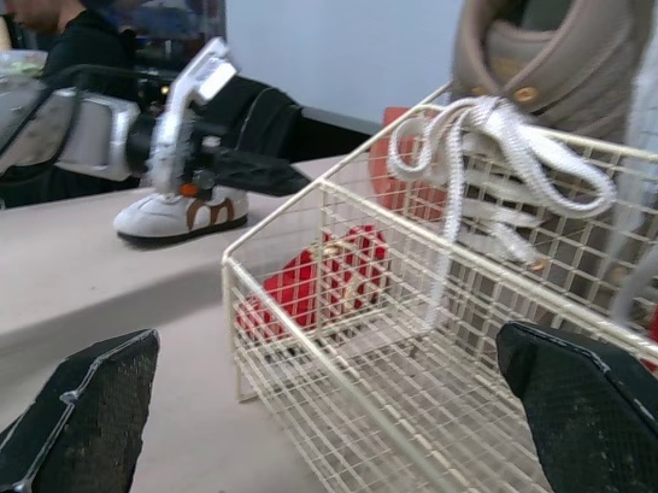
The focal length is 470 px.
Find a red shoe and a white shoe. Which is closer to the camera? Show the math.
Red shoe: pixel (341, 294), depth ≈ 33.3 cm
White shoe: pixel (164, 217), depth ≈ 49.6 cm
Comparison: 33.3 < 49.6
Answer: red shoe
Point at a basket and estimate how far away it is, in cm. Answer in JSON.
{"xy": [376, 373], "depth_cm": 33.0}
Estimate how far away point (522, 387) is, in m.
0.092
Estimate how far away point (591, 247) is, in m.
0.209
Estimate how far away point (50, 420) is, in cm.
6.3
